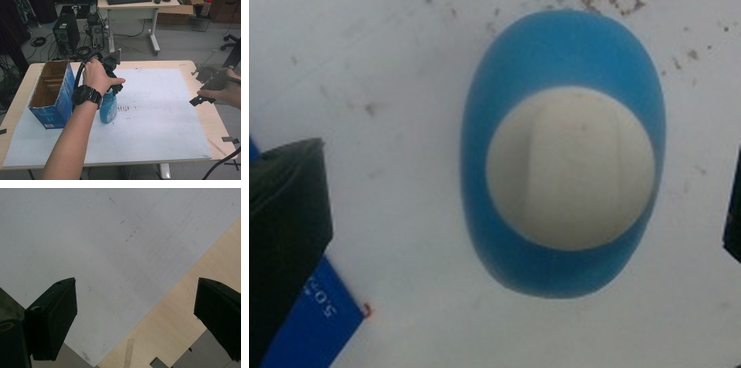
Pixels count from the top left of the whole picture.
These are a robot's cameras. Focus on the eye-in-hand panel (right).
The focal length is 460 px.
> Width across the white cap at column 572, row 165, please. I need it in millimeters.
about 32 mm
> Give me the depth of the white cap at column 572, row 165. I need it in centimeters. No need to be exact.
about 8 cm
